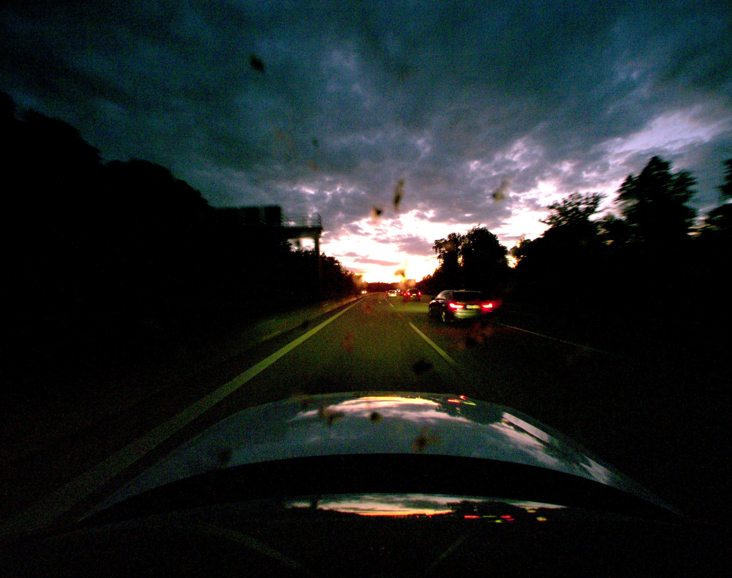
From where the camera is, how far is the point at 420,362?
5.46m

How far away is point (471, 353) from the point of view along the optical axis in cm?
610

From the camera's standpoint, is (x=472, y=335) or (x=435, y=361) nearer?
(x=435, y=361)

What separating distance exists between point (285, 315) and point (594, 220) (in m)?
85.0

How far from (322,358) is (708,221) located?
84.7 metres

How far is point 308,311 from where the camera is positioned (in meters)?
14.3

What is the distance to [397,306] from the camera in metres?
22.5

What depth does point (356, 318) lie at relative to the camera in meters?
13.7

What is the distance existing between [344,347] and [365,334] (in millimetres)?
2065

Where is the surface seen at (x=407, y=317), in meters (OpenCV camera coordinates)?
(1.86, 1.52, 14.14)

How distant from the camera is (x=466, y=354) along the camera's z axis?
6025 millimetres

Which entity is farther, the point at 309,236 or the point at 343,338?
the point at 309,236

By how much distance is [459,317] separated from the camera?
32.1ft

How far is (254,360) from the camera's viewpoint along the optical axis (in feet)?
18.6

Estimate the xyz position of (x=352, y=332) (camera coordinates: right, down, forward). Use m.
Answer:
(-0.64, 1.51, 9.39)

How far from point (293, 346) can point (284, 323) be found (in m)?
3.63

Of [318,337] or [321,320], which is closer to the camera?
[318,337]

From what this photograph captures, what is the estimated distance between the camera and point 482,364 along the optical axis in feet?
17.2

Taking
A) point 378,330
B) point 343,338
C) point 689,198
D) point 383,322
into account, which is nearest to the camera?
point 343,338

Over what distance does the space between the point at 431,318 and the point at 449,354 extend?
757cm

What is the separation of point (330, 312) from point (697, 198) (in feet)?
311

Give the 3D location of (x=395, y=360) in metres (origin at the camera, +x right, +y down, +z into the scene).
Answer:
(0.49, 1.48, 5.58)

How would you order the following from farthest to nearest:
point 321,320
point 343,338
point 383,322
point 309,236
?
point 309,236 > point 321,320 > point 383,322 > point 343,338
